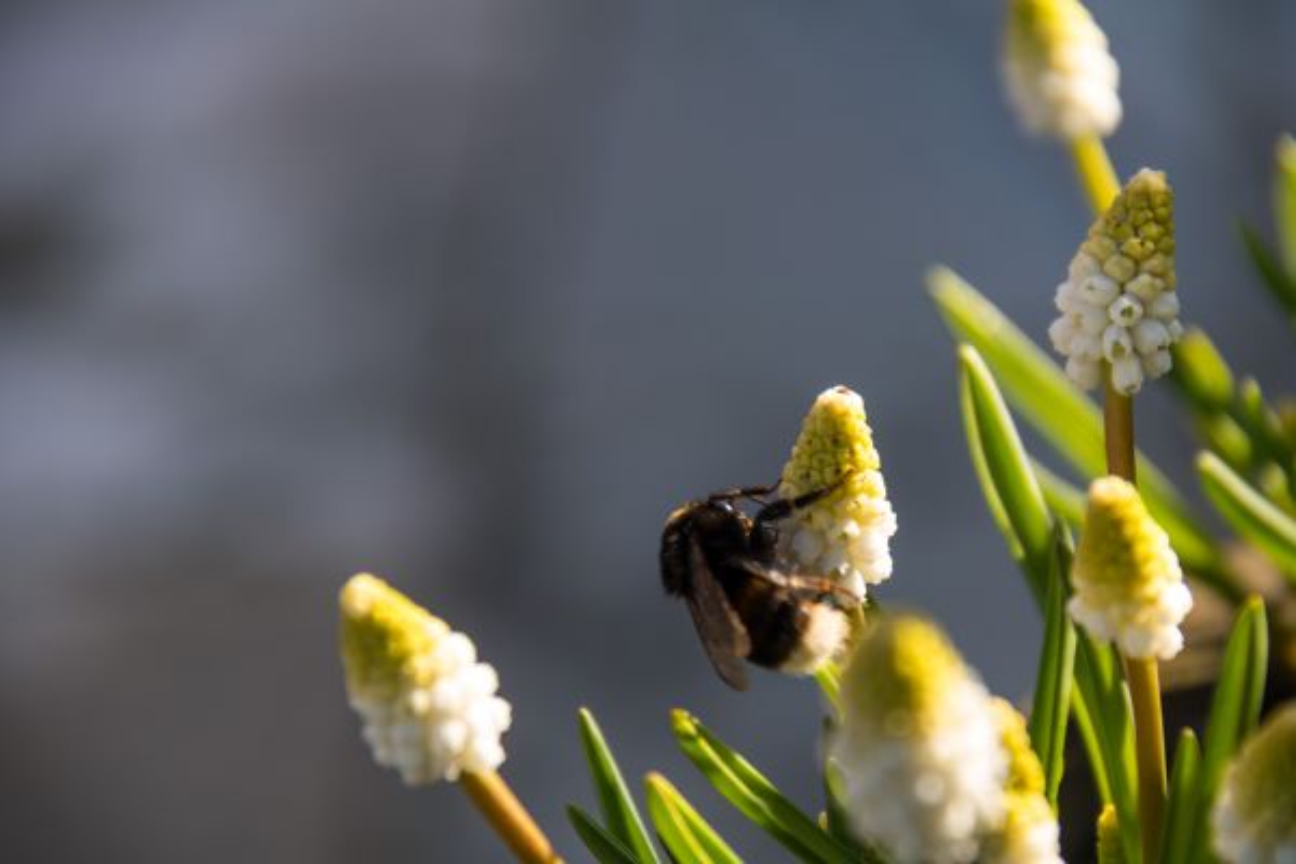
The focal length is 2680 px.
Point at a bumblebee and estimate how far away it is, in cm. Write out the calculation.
Pixel: (750, 586)
Edge pixels: (685, 504), (815, 666)
Size in pixels = sqrt((815 - 685)**2 + (666 - 504)**2) = 208 px
Actual size ~ 2.2 cm
Distance from the camera = focal length * actual size / size in pixels = 2680 * 2.2 / 208 = 28.3 cm
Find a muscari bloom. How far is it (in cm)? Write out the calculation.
Pixel: (1122, 292)
Edge pixels: (1100, 383), (1148, 169)
Size in pixels = sqrt((1148 - 1100)**2 + (383 - 169)**2) = 219 px
Actual size ~ 2.3 cm
Distance from the camera = focal length * actual size / size in pixels = 2680 * 2.3 / 219 = 28.1 cm
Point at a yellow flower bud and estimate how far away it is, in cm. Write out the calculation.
Pixel: (852, 497)
Edge pixels: (830, 389), (847, 588)
Size in pixels = sqrt((847 - 830)**2 + (588 - 389)**2) = 200 px
Actual size ~ 2.0 cm
Distance from the camera = focal length * actual size / size in pixels = 2680 * 2.0 / 200 = 26.8 cm
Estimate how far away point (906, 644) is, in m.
0.22
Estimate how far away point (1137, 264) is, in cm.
27.5
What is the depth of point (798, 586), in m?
0.28
